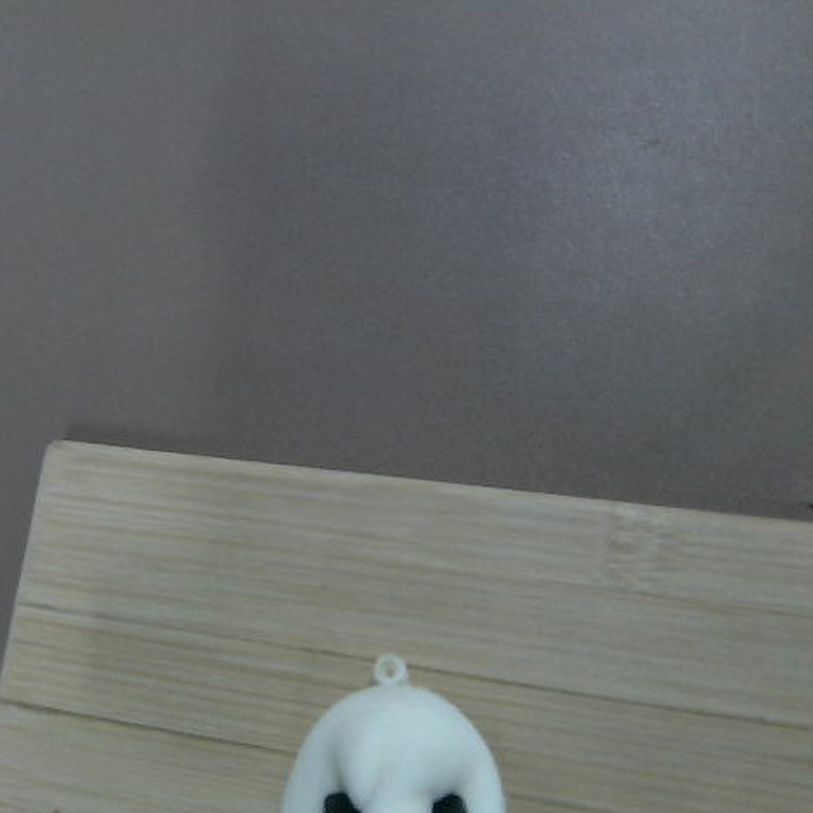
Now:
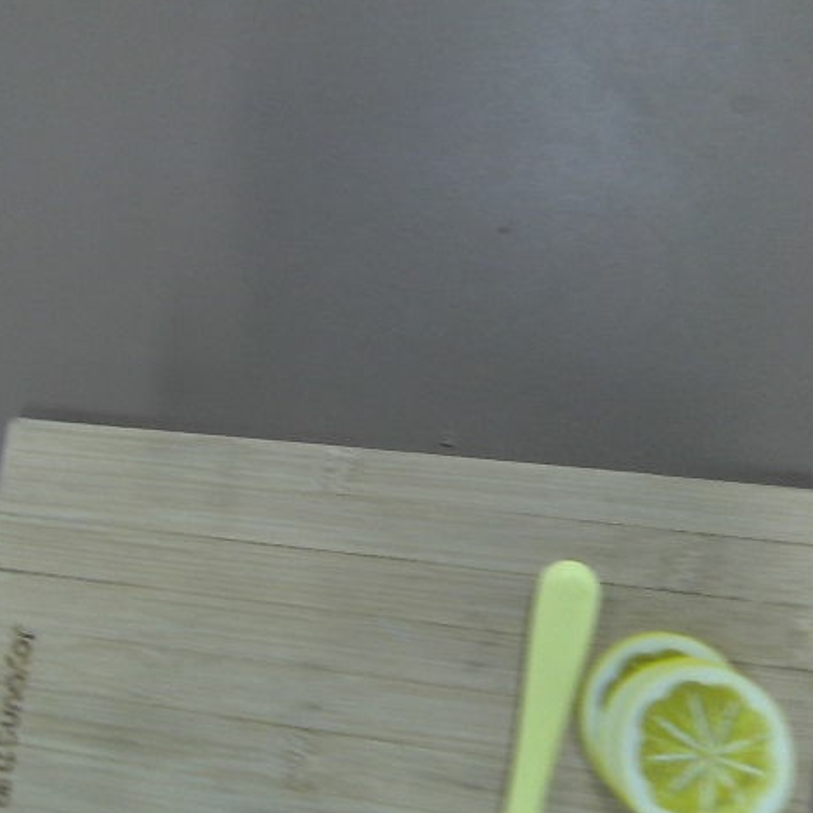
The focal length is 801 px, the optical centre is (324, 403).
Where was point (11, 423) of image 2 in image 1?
[52, 450]
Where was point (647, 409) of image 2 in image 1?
out of view
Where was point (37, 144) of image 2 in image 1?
[105, 23]
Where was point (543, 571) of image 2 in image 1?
out of view
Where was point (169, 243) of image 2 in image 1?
[312, 166]
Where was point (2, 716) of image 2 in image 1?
out of view
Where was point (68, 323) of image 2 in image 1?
[148, 292]
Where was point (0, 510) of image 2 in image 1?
[29, 600]
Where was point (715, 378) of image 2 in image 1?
out of view
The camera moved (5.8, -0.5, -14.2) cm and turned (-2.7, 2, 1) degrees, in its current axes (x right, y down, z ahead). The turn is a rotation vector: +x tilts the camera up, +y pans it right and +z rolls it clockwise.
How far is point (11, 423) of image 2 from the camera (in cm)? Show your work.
Same point in image 1: (52, 450)
Lens distortion: small
Without the rotation = (52, 450) rotated by (2.7, -2, -1) degrees = (21, 418)
Disparity in x = 21 − 11 = 10 px
Pixels from centre = 21 − 324 = -303 px
Depth = (focal length × move right − pixels from centre × move ahead) / disparity = (801 × 5.8 − (-303) × (-14.2)) / 10 = (4645.8 − 4302.6) / 10 = 343.2 / 10 = 34.3 cm
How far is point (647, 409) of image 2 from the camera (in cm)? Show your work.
Same point in image 1: out of view, so can't triangulate
Depth by eye ≈ 32.4 cm
